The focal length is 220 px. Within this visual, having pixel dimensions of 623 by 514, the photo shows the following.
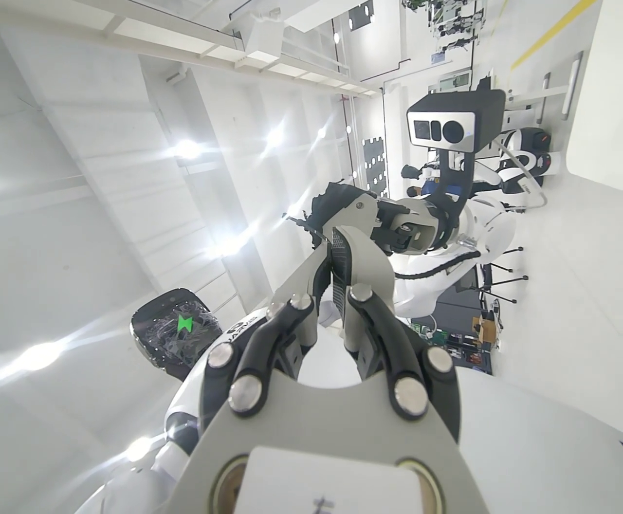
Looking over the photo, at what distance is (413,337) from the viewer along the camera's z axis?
8.3 cm

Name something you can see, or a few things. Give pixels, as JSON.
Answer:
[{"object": "zip tie", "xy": [299, 223]}]

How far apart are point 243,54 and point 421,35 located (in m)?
5.279

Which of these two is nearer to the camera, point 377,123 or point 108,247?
point 108,247

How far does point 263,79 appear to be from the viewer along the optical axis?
3821 mm

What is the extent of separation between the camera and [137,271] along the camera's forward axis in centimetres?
293.0

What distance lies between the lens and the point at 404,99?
6.219 m

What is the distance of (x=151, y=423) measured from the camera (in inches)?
118.79

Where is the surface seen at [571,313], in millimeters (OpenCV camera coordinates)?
(1818, 551, 1635)

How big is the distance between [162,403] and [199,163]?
3.616 m

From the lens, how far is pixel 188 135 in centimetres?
331.5

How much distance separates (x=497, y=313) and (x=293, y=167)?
16.625ft

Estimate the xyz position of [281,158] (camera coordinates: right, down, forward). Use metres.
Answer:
(-1.076, -1.820, 4.790)

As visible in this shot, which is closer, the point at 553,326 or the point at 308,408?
the point at 308,408

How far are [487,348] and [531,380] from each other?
6.854 feet

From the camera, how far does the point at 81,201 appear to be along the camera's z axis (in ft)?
8.004

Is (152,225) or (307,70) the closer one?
(152,225)

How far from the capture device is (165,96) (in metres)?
3.115
